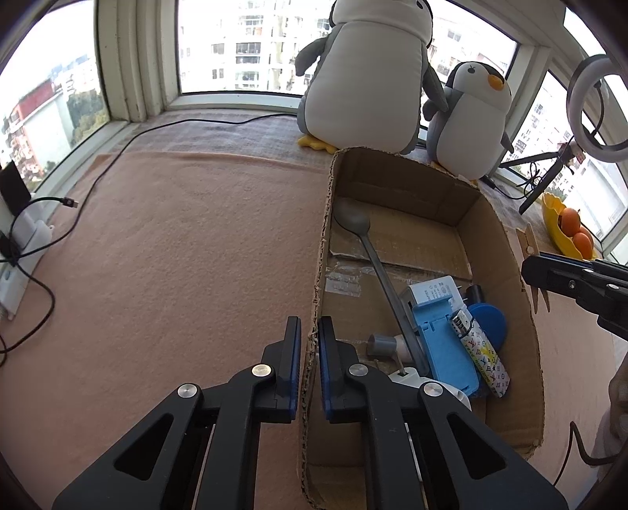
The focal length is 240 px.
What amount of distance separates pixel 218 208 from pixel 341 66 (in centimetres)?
22.9

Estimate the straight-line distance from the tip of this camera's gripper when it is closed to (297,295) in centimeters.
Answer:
5.3

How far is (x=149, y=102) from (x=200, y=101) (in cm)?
11.0

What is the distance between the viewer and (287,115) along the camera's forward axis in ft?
1.219

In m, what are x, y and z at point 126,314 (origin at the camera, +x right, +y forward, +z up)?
(-0.146, 0.150, -0.042)

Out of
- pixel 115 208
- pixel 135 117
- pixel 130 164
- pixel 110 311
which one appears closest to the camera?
pixel 110 311

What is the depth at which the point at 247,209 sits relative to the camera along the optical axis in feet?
0.744

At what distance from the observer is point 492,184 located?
355 millimetres

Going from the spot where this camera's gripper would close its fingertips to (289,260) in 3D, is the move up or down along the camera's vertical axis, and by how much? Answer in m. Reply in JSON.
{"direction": "up", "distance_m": 0.036}

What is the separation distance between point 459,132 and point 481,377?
329 mm

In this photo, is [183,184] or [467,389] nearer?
[467,389]

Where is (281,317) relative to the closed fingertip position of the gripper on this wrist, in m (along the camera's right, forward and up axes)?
(-0.020, 0.040, -0.006)

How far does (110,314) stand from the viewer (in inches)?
5.75

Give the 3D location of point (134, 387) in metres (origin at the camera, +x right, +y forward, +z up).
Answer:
(-0.126, 0.121, -0.089)

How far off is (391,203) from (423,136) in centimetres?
24.8

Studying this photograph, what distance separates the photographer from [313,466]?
0.110m

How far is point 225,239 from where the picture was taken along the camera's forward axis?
203 mm

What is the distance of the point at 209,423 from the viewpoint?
62 millimetres

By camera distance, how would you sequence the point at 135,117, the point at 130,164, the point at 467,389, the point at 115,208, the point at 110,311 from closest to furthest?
the point at 467,389
the point at 110,311
the point at 115,208
the point at 130,164
the point at 135,117

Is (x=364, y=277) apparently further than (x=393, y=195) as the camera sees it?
No

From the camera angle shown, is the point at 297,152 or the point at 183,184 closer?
the point at 183,184

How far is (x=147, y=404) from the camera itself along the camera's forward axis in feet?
0.385

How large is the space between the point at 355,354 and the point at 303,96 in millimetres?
326

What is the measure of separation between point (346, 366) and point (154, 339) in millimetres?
143

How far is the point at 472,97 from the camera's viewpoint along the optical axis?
227mm

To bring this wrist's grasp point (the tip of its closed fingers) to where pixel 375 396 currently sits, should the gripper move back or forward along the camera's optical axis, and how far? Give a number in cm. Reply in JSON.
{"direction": "back", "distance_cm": 6.7}

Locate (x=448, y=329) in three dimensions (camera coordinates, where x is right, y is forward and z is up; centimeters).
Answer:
(9.8, 14.6, -4.8)
